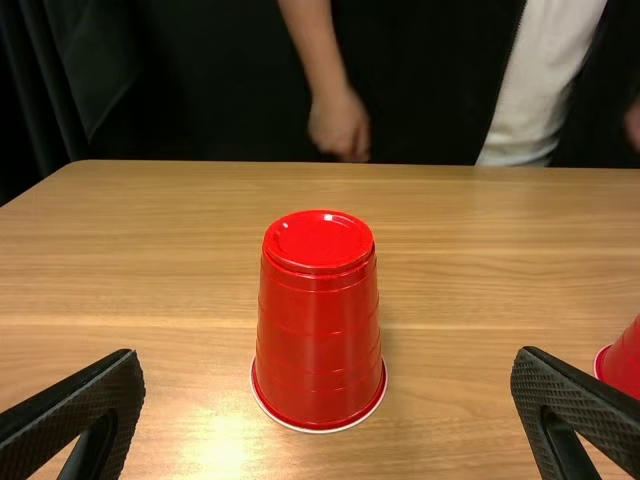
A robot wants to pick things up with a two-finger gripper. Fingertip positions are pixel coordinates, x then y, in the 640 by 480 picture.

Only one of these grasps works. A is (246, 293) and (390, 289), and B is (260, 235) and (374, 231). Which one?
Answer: A

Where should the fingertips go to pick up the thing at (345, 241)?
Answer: [[243, 290], [394, 292]]

